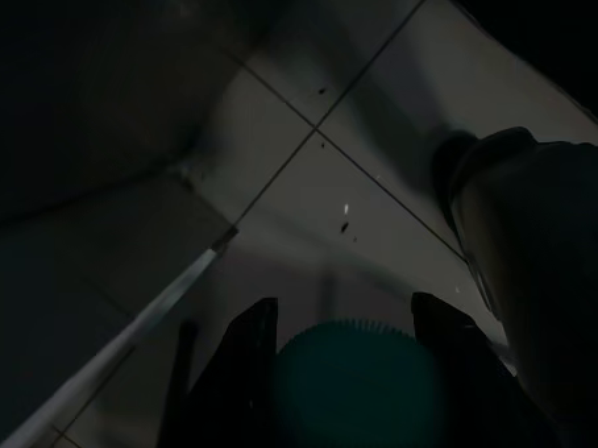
Point <374, 203> lies at a distance from the teal cap at <353, 415> of about 568 millimeters.
Point <397, 128> lies at a distance from point <378, 332> of about 553 millimeters.
Point <277, 223> lies at a distance from point <373, 191> of about 123 millimeters.
